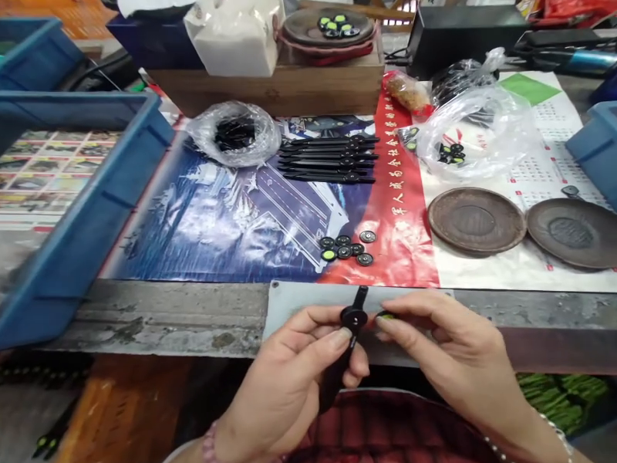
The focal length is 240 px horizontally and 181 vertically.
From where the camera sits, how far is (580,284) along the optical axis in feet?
0.813

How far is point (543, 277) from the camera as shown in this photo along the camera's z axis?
25.5 cm

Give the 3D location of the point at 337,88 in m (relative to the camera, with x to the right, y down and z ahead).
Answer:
(0.046, -0.290, 0.354)

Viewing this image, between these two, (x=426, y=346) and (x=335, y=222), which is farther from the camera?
(x=335, y=222)

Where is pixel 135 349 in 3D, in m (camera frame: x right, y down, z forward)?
(-0.177, 0.162, 0.287)

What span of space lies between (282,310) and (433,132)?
329 mm

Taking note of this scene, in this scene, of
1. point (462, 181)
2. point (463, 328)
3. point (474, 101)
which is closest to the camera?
point (463, 328)

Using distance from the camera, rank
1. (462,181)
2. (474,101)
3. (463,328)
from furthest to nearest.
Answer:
(462,181) → (474,101) → (463,328)

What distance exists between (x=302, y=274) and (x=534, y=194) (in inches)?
13.66

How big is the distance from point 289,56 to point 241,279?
41.1 cm

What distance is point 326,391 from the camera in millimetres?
204

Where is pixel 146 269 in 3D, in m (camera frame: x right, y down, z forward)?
(-0.193, 0.060, 0.324)

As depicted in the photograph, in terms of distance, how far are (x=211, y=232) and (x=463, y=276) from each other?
319 millimetres

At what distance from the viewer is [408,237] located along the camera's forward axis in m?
0.295

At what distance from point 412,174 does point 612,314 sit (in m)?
0.308

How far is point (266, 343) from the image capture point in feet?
0.679

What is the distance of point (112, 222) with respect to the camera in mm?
337

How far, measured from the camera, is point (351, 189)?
339 millimetres

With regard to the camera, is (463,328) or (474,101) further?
(474,101)

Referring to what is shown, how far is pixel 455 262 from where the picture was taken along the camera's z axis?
27.4cm

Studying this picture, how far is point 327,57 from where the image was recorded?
0.984 ft

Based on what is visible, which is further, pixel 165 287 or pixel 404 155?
pixel 404 155

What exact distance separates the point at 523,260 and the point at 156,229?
0.466m
